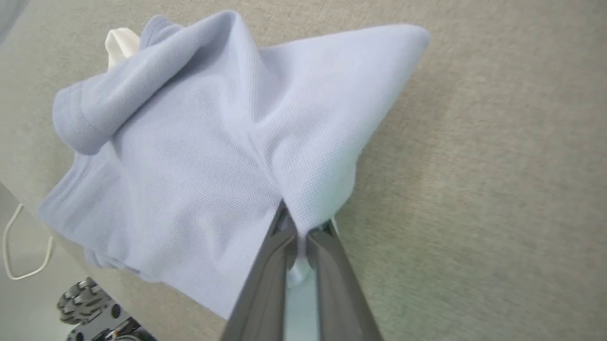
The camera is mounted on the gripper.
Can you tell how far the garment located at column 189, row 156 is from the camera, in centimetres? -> 12.7 cm
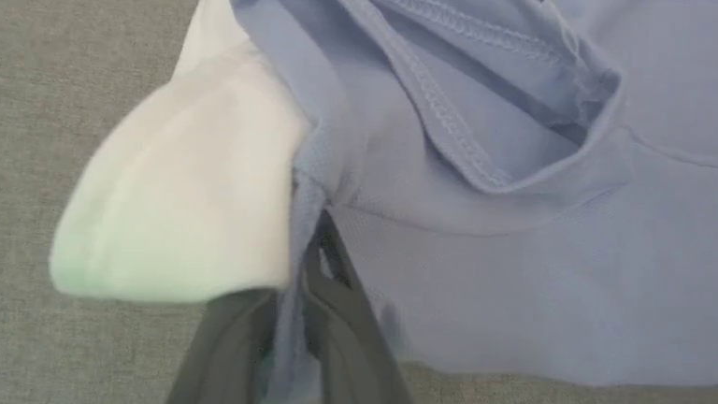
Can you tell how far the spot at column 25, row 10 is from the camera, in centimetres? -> 17.9 cm
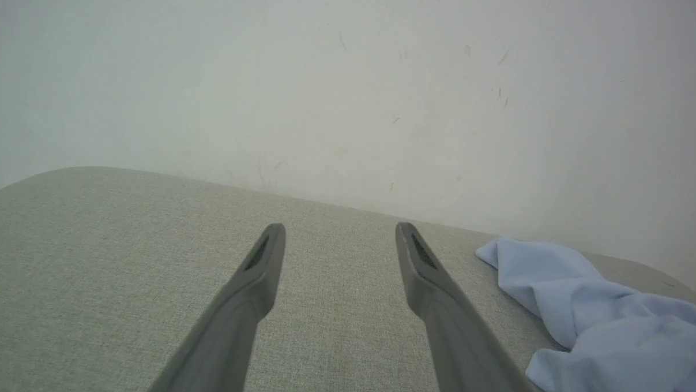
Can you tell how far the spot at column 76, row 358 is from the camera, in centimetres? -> 17.5 cm
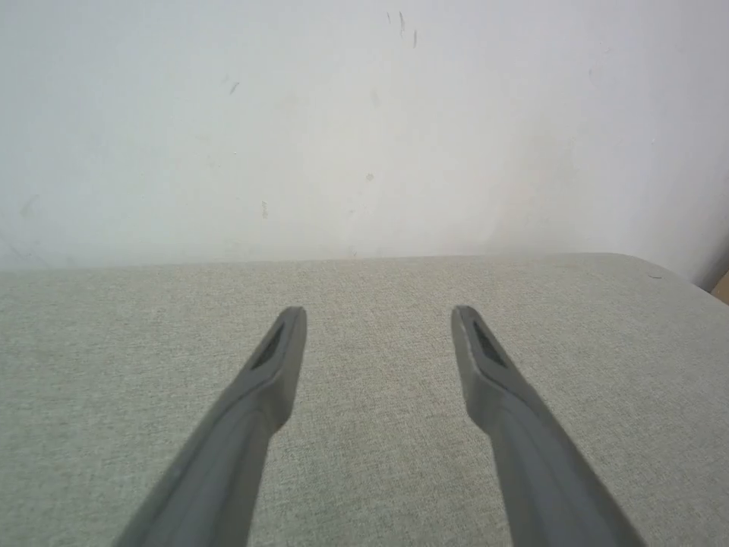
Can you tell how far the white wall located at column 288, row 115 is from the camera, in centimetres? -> 40.1 cm
